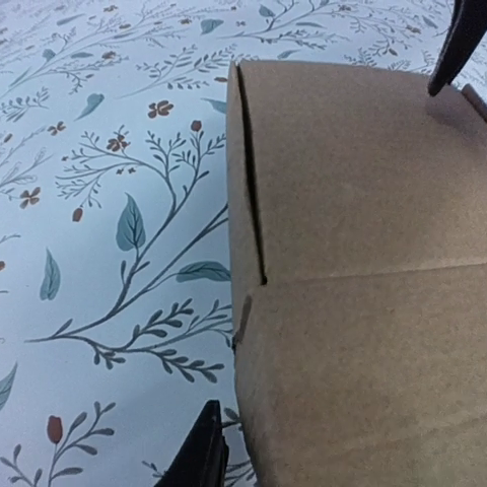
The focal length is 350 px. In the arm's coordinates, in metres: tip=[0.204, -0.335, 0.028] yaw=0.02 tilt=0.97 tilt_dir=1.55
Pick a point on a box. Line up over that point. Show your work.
Box: at (403, 266)
Where the gripper would land: (245, 418)
Gap right in the image: about 0.032 m
Gap up in the image: about 0.028 m
Image right, in the arm's axes = (cos(yaw), sin(yaw)) = (cos(0.02), sin(0.02)) = (1.000, 0.020)
Image up, in the arm's axes = (-sin(yaw), cos(yaw)) = (-0.020, 1.000)
Move = gap right * image right + gap up * image up = 0.032 * (1.000, 0.020) + 0.028 * (-0.020, 1.000) = (0.031, 0.029) m
Target = tip + move = (0.204, -0.335) + (0.031, 0.029) = (0.235, -0.306) m
Length of the move = sqrt(0.031^2 + 0.029^2) = 0.042 m
Lined up before the move (within 0.02 m)? 0.042 >= 0.02, so no
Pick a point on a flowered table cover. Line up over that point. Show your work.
Flowered table cover: at (78, 274)
Where the gripper would land: (245, 418)
Gap right in the image: about -0.075 m
Gap up in the image: about 0.058 m
Image right, in the arm's axes = (cos(yaw), sin(yaw)) = (cos(0.02), sin(0.02)) = (1.000, 0.020)
Image up, in the arm's axes = (-sin(yaw), cos(yaw)) = (-0.020, 1.000)
Move = gap right * image right + gap up * image up = -0.075 * (1.000, 0.020) + 0.058 * (-0.020, 1.000) = (-0.076, 0.057) m
Target = tip + move = (0.204, -0.335) + (-0.076, 0.057) = (0.128, -0.278) m
Length of the move = sqrt((-0.076)^2 + 0.057^2) = 0.095 m
Lined up before the move (within 0.02 m)? 0.095 >= 0.02, so no
